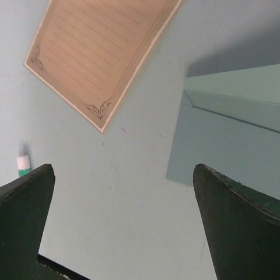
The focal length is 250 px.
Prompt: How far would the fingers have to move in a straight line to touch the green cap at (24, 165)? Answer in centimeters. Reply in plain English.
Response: 30.7cm from the fingertips.

